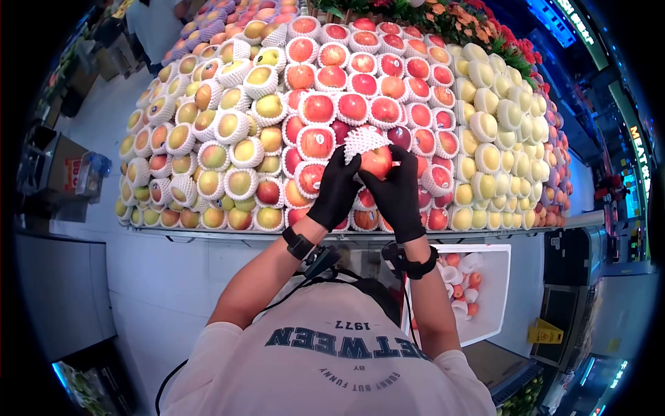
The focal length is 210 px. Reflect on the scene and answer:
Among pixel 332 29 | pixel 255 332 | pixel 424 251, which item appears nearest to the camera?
pixel 255 332

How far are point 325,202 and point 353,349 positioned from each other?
0.754 feet

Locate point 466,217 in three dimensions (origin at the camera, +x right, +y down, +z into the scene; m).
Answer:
(0.421, -0.002, 0.637)

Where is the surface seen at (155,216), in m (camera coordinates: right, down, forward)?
(-0.631, -0.004, 0.523)

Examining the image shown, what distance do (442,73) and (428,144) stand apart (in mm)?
264

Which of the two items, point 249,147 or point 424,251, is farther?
point 249,147

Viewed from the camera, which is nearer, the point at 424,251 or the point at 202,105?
the point at 424,251

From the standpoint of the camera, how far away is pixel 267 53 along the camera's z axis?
406mm

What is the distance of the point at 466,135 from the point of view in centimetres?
56.2

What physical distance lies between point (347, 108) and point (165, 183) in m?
0.537

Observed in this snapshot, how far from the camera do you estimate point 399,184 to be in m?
0.335

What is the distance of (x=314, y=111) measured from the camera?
0.433 m

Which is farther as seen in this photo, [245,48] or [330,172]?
[245,48]

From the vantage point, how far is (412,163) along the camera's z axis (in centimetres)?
34.2

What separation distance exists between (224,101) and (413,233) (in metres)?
0.530

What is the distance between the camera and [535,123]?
467 mm

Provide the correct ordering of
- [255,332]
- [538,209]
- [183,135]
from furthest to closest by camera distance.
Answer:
[538,209] → [183,135] → [255,332]

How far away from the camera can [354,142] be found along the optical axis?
14.06 inches

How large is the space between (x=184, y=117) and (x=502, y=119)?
911mm

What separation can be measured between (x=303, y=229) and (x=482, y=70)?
68.7 centimetres

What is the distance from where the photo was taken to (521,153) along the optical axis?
1.827 feet

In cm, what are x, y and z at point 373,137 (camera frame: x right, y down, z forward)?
(5.6, -14.0, 35.4)

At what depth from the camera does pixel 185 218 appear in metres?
0.523
